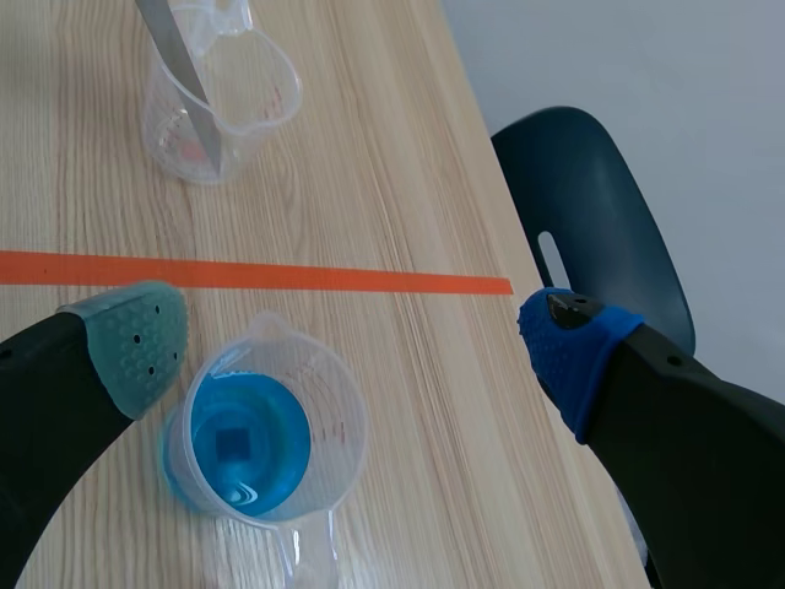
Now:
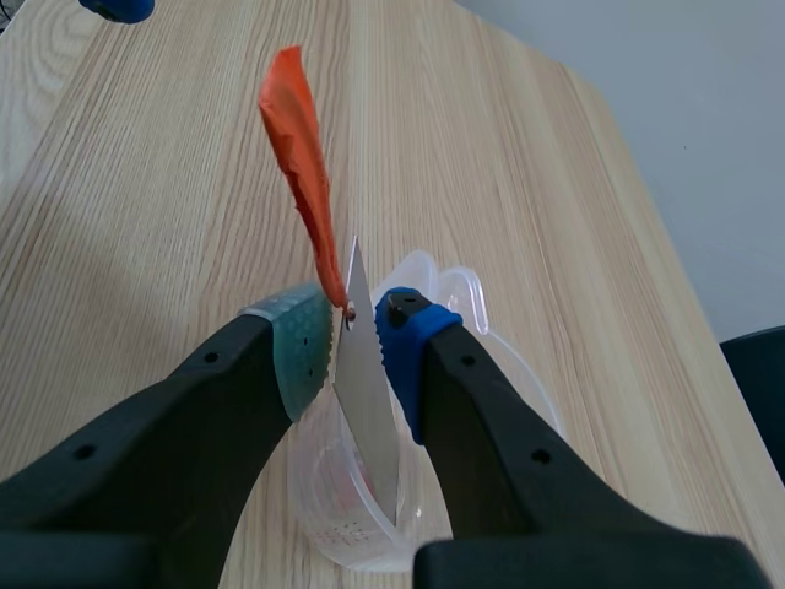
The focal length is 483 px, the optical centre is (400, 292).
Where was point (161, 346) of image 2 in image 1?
[36, 49]
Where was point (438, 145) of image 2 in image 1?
out of view
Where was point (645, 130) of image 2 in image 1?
out of view
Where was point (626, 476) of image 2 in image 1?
[392, 172]
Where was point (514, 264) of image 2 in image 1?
[313, 36]
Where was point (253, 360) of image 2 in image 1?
on the gripper
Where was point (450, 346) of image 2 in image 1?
on the gripper
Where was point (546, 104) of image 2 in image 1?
out of view
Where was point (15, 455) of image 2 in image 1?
out of view
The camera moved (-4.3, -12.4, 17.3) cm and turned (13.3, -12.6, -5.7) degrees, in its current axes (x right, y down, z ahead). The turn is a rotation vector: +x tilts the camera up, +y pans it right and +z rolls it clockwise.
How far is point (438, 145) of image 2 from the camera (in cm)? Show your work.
Match in image 1: out of view, so can't triangulate
Depth ≈ 40.5 cm
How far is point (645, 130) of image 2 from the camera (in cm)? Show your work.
Match in image 1: out of view, so can't triangulate
Depth ≈ 82.6 cm
